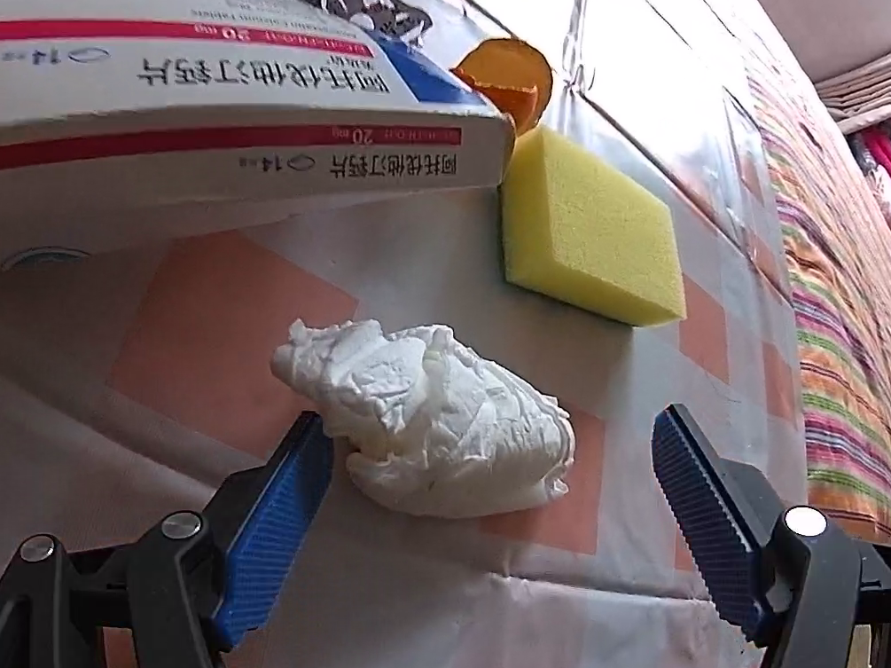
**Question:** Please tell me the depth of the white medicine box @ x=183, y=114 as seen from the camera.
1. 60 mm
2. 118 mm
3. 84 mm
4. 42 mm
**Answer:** 3

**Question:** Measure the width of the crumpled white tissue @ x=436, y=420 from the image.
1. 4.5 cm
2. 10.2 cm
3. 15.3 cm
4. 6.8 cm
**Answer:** 1

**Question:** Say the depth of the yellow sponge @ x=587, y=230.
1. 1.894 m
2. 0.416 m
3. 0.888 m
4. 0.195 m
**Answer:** 4

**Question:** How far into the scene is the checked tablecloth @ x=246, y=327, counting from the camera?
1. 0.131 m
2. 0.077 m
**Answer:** 1

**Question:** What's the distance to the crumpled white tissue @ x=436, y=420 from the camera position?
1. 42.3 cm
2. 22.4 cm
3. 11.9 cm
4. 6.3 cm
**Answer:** 3

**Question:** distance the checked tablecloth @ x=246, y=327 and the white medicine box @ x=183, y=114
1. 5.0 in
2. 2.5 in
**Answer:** 2

